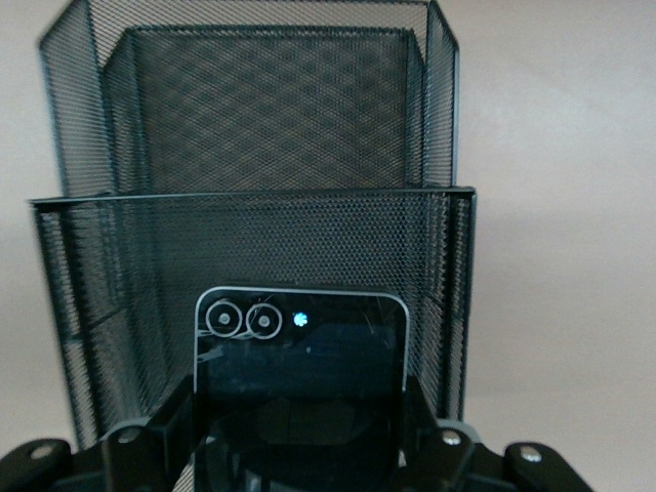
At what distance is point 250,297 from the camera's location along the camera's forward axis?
5.23 inches

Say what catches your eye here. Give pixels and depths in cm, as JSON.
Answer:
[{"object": "small squarish black phone", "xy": [302, 380], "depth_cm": 13.6}]

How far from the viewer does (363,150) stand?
1.208 ft

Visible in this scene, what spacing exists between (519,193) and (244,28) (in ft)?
0.97

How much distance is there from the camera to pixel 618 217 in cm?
40.3

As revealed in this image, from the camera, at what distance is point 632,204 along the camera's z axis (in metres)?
0.40

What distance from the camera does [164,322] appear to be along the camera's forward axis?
378 mm

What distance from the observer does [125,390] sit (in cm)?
30.1

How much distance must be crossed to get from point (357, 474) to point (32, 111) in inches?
15.37

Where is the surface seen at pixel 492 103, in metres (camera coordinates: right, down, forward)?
(0.152, -0.136, 0.370)

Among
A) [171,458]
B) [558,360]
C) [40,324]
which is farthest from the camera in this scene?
[558,360]

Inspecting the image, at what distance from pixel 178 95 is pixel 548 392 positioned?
1.596ft

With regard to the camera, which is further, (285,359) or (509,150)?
(509,150)

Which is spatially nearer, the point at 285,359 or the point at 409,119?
the point at 285,359

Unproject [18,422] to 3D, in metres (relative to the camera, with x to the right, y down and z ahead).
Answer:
(-0.314, 0.177, 0.397)

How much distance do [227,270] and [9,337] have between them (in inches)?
8.75

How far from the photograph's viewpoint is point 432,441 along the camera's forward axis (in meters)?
0.11

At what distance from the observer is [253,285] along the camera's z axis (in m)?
0.14
